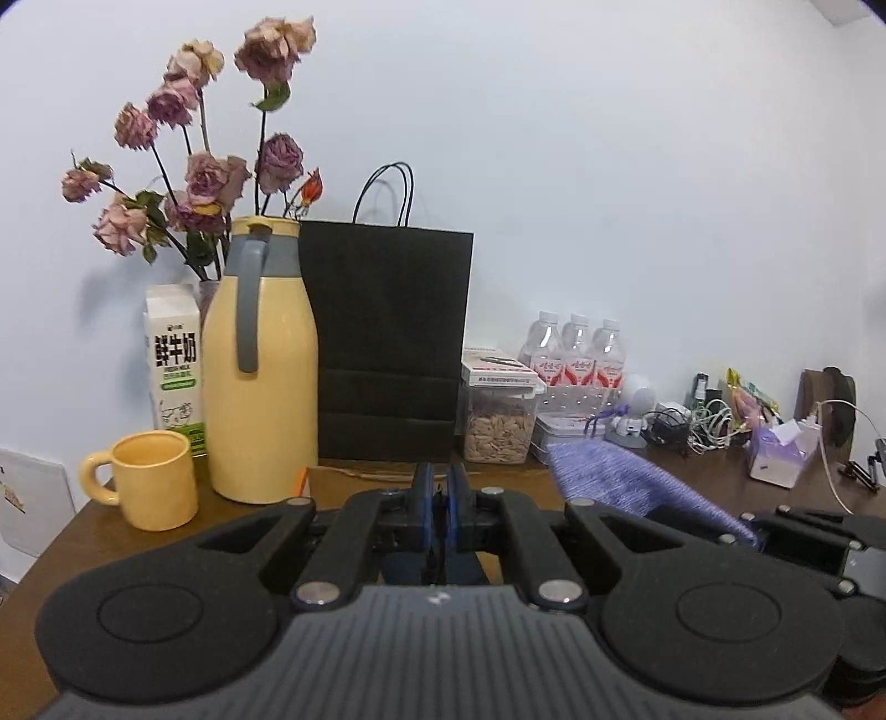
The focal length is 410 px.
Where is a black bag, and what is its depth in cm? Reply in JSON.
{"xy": [386, 291], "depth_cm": 53.9}
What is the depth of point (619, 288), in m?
0.707
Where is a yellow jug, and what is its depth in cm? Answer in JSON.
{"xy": [259, 331], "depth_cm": 37.9}
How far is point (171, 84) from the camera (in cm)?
30.0
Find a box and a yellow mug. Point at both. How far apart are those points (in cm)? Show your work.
Box: pixel (503, 393), depth: about 55.7 cm
Yellow mug: pixel (152, 496), depth: about 31.6 cm
Difference in the image plane: about 37.5 cm
Depth difference = 55.7 - 31.6 = 24.1 cm
Distance = sqrt(difference in the image plane^2 + depth difference^2) = sqrt(37.5^2 + 24.1^2) = 44.6 cm
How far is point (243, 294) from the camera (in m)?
0.332
